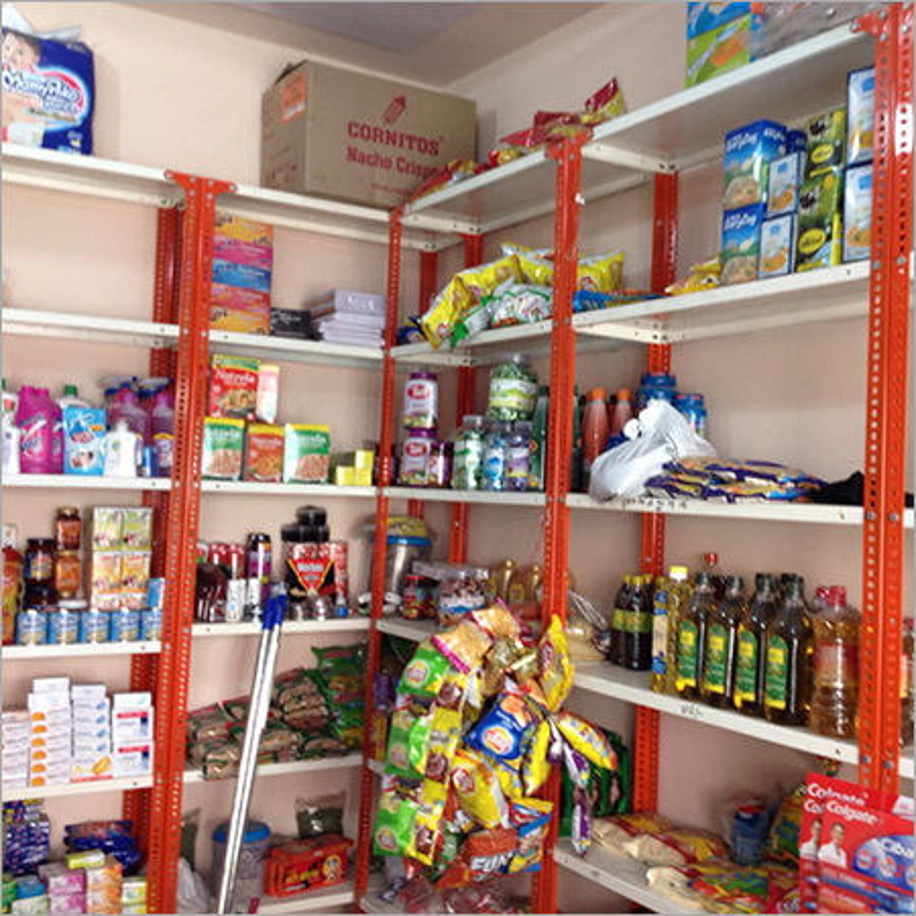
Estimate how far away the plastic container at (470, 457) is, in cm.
317.0
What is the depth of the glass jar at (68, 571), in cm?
320.5
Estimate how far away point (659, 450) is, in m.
2.535
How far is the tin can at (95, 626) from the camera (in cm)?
311.3
